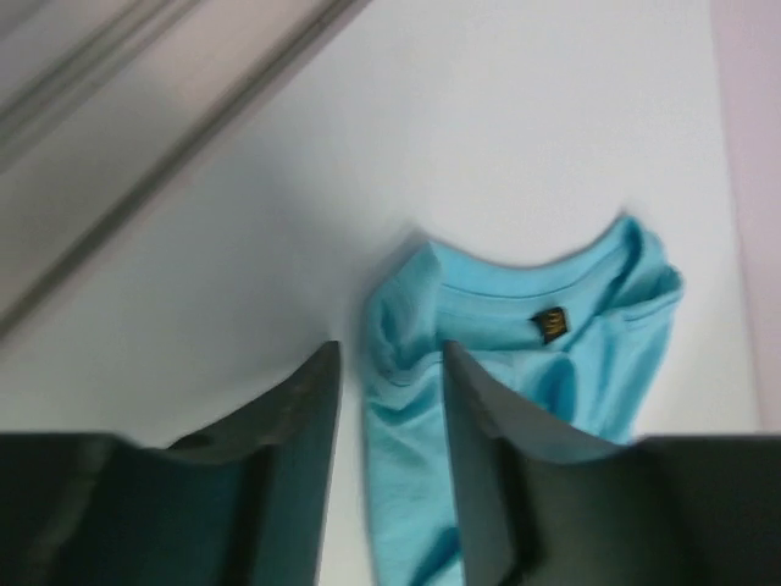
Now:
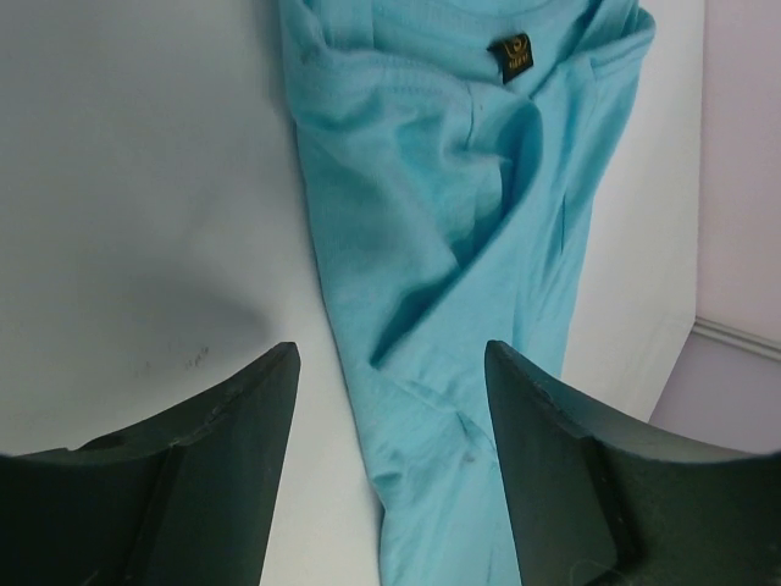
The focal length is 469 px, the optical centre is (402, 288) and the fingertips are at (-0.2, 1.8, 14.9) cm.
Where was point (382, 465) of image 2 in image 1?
out of view
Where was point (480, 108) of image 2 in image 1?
[520, 373]
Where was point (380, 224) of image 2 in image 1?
[424, 481]
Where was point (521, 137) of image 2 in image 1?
[558, 384]
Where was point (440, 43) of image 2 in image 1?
[490, 322]
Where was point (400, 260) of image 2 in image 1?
[440, 507]
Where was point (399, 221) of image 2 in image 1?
[442, 477]
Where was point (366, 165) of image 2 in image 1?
[418, 436]
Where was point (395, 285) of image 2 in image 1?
[435, 523]
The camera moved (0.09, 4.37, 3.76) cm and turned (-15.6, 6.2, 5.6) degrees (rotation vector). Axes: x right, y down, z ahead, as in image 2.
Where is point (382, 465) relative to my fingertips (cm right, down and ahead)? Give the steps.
Match in image 1: out of view, so can't triangulate
Depth: about 20.7 cm
Right of the camera = (x - centre x) * depth / focal length = (382 - 402) * 20.7 / 469 = -0.9 cm
Down from the camera = (y - centre y) * depth / focal length = (465 - 288) * 20.7 / 469 = 7.8 cm
From the fingertips = (right, down, depth) - fingertips = (-0.9, 7.8, 20.7) - (-0.2, 1.8, 14.9) = (-0.7, 6.0, 5.8) cm
Is that point where the fingertips would close? no
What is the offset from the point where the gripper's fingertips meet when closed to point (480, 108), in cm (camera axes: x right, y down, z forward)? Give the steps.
Match in image 1: (520, 373)
Lens distortion: small
Without the rotation = (520, 373) rotated by (15.6, -6.2, -5.6) degrees = (468, 235)
Parallax in y = 235 - 108 = 127 px
Pixels from centre = 235 - 288 = -53 px
Depth = (focal length * move down - pixels from centre * move ahead) / parallax = (469 * 4.37 - (-53) * 3.76) / 127 = (2049.53 - (-199.28)) / 127 = 2248.81 / 127 = 17.7 cm
Right of the camera = (x - centre x) * depth / focal length = (480 - 402) * 17.7 / 469 = 2.9 cm
Down from the camera = (y - centre y) * depth / focal length = (108 - 288) * 17.7 / 469 = -6.8 cm
From the fingertips = (right, down, depth) - fingertips = (2.9, -6.8, 17.7) - (-0.2, 1.8, 14.9) = (3.1, -8.6, 2.8) cm
Is that point where the fingertips would close? no
